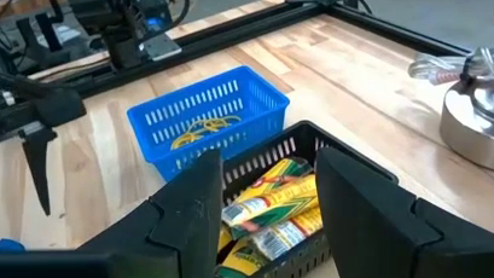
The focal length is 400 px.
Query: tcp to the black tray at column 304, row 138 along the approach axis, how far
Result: About 9.3 in
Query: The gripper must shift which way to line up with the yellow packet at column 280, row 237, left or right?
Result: Right
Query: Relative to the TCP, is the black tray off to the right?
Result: Yes
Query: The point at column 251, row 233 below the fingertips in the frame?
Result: Yes
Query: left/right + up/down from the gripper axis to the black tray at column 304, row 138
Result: Right by 2.0 in, then down by 4.0 in
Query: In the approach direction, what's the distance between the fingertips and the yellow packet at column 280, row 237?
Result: About 5.4 in
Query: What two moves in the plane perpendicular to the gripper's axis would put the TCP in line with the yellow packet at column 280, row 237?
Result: Right by 0.8 in, then down by 5.3 in
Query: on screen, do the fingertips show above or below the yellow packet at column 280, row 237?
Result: Above
